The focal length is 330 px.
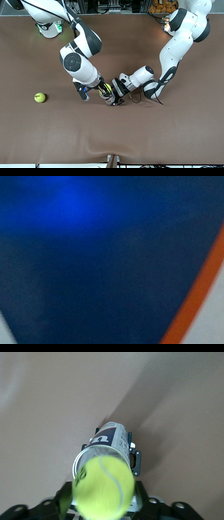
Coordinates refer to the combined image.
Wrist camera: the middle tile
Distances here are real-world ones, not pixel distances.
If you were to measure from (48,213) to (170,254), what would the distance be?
0.072ft

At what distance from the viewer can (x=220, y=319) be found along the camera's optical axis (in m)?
0.069

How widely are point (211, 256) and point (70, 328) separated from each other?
3.1cm

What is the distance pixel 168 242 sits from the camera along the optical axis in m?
0.060

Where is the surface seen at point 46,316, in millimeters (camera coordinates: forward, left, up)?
(65, 12, -11)

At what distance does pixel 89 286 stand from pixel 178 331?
0.021 meters

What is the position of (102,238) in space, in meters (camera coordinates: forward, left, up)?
(0.058, 0.001, 0.004)

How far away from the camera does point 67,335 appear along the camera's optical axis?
0.066m

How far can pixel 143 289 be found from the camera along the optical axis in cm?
6.2

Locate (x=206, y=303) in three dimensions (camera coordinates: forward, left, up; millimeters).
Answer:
(66, -20, -9)

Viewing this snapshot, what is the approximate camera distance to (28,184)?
56 mm

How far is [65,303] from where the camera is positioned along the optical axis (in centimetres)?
6.3

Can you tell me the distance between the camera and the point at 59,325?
2.56 inches

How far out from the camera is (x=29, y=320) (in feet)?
0.216

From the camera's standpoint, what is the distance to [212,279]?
0.064m

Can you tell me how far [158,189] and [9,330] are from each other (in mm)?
40

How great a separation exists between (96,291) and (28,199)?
0.063 feet
